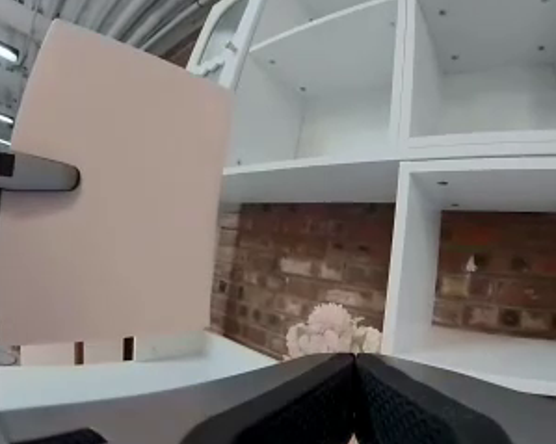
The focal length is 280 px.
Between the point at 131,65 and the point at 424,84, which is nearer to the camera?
the point at 131,65

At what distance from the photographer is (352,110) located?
2.275ft

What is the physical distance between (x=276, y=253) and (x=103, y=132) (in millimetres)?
644

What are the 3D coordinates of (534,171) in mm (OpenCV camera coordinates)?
(278, -57, 225)

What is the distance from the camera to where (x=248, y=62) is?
65.1 centimetres

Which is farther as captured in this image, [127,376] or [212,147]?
[127,376]

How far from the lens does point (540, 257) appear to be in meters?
0.395

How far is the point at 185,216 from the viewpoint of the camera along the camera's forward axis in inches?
13.70

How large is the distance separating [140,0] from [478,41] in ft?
8.743

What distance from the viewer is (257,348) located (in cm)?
86.6

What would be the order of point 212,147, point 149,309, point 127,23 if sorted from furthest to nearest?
point 127,23 → point 212,147 → point 149,309

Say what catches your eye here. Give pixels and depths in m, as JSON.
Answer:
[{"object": "board", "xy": [114, 184], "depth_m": 0.294}]

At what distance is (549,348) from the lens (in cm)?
27.5

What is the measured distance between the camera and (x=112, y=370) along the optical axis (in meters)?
0.684

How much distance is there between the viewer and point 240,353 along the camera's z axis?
793mm

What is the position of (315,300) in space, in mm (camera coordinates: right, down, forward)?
(95, 212, 748)

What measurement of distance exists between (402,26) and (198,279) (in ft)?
1.580

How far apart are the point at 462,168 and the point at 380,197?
0.925ft
